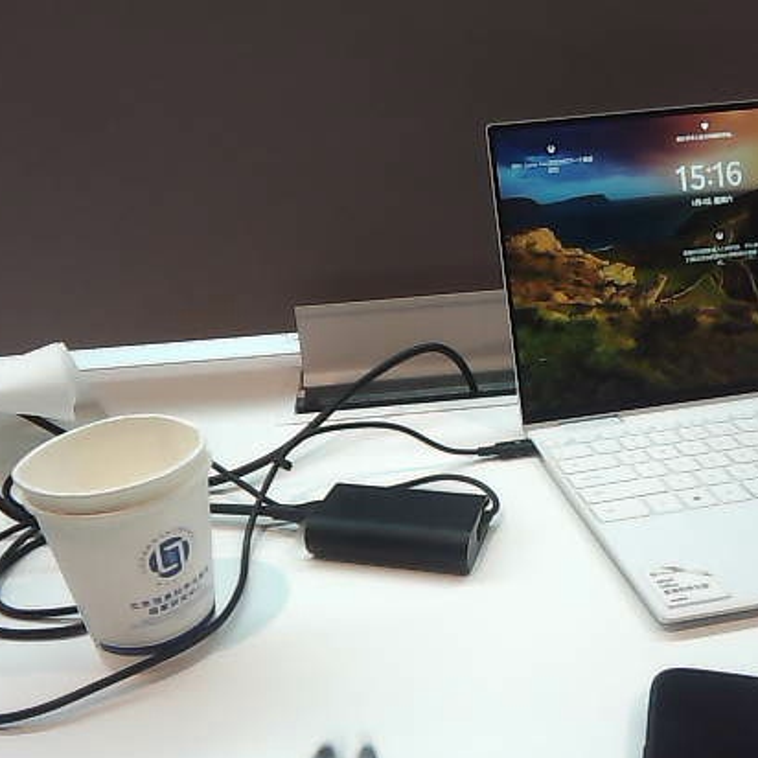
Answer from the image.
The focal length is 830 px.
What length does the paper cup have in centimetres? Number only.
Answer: 10.1
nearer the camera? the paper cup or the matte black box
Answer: paper cup
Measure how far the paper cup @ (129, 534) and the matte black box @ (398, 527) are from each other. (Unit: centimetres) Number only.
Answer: 13.9
